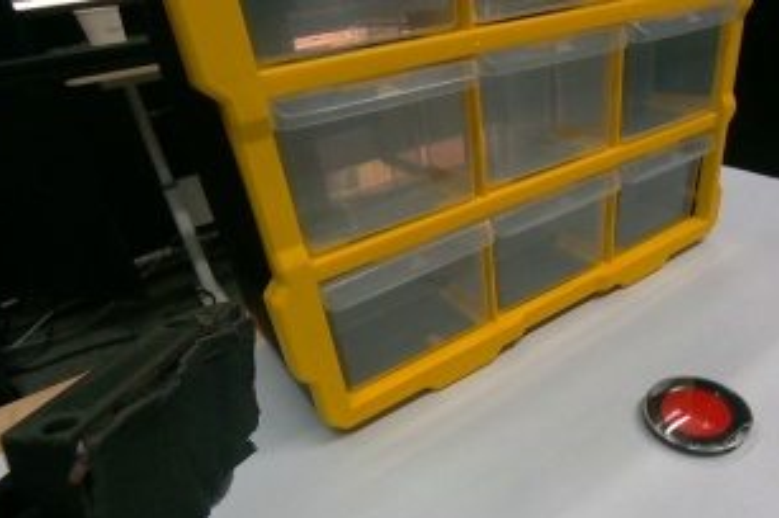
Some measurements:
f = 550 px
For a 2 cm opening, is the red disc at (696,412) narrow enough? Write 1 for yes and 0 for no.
0
